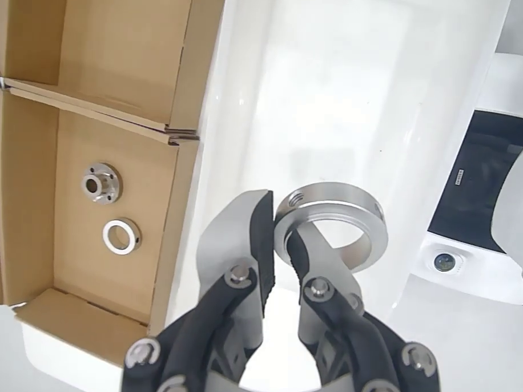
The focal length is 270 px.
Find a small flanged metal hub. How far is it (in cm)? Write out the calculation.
Location: (101, 184)
Edge pixels: (101, 163), (101, 204)
Size in pixels = 204 − 163 = 41 px
Real size ≈ 5.5 cm
Depth = focal length × real size / size in pixels = 270 × 5.5 / 41 = 36.2 cm
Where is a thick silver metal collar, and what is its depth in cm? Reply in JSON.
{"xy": [339, 194], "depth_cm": 11.7}
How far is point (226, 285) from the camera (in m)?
0.083
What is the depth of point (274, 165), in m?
0.322
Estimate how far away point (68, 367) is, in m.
0.483
